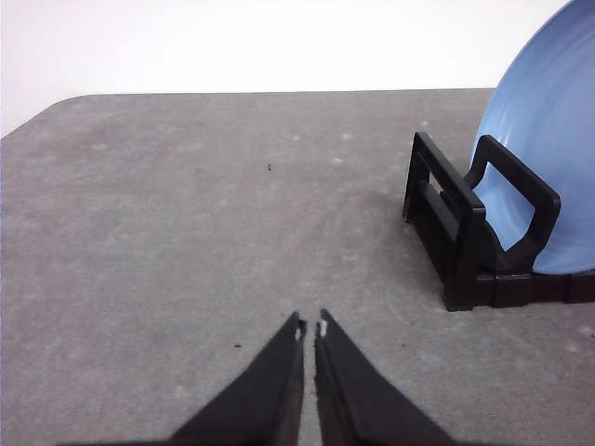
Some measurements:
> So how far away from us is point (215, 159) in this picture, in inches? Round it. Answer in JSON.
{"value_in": 19}
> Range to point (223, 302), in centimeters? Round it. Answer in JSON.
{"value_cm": 29}
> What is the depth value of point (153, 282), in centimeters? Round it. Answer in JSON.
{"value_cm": 31}
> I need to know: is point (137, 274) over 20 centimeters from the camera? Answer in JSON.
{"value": true}
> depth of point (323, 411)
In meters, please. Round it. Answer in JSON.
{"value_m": 0.10}
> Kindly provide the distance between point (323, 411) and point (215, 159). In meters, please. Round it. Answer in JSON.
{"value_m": 0.42}
